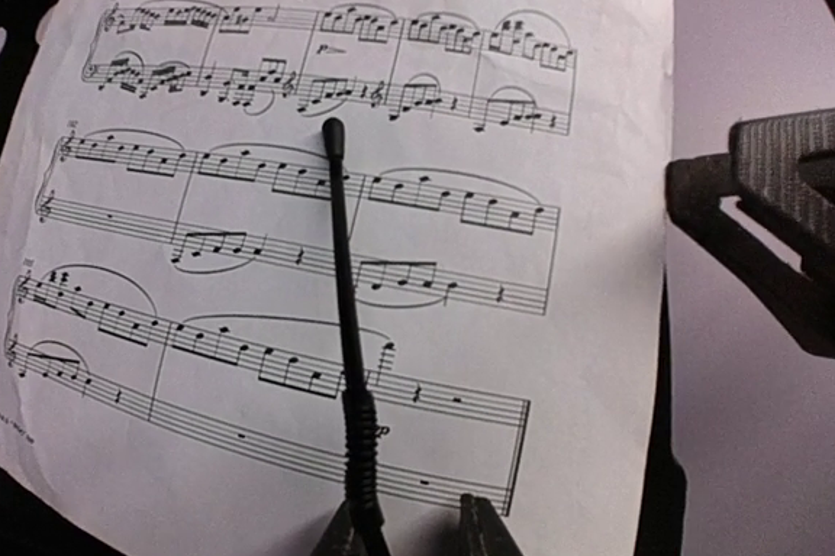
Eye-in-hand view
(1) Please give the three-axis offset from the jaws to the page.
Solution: 7.0 cm to the left; 1.3 cm up; 3.1 cm forward
